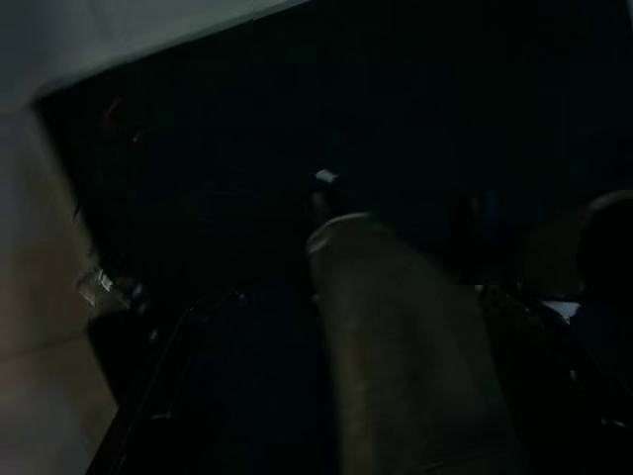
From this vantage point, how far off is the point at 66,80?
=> about 62.7 cm
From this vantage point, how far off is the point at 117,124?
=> about 63.8 cm
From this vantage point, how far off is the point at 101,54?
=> about 62.6 cm
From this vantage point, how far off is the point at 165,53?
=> about 62.9 cm
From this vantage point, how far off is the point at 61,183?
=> about 64.4 cm
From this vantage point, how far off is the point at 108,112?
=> about 63.4 cm
